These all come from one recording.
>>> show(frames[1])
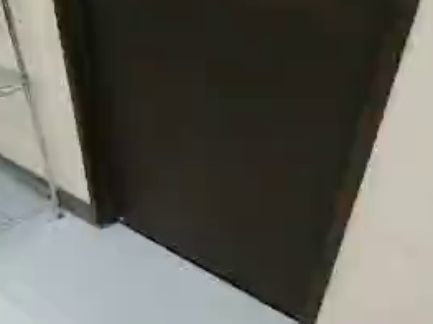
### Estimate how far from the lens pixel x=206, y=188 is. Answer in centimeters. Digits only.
125.4

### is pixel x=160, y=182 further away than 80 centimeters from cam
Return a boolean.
true

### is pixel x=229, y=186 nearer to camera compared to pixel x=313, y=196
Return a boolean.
false

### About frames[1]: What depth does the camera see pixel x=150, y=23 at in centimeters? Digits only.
115.5

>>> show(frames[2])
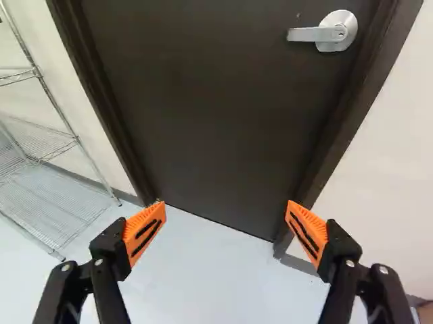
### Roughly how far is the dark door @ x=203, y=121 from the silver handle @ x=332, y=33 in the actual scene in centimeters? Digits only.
44.5

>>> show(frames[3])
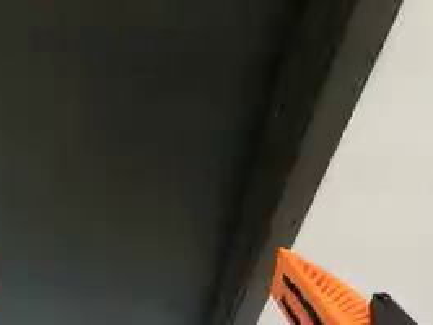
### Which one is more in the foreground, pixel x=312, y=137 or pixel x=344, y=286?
pixel x=344, y=286

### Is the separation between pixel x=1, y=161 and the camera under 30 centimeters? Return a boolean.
false

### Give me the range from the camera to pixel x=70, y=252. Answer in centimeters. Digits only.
65.3

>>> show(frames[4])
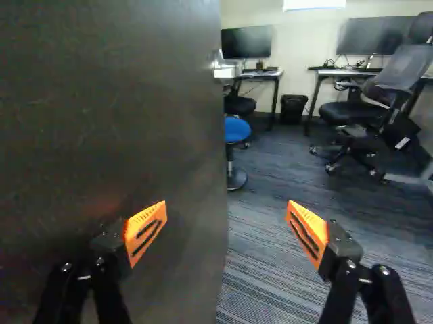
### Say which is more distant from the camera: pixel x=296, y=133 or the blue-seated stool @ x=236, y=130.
pixel x=296, y=133

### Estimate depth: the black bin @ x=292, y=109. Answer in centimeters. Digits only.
248.0

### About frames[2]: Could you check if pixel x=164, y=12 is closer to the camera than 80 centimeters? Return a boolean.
true

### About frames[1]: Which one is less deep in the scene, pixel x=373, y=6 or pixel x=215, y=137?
pixel x=373, y=6

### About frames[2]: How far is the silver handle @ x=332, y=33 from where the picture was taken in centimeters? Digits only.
33.3

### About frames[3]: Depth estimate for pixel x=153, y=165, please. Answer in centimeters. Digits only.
55.0

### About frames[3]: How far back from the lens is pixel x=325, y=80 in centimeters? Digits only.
42.0

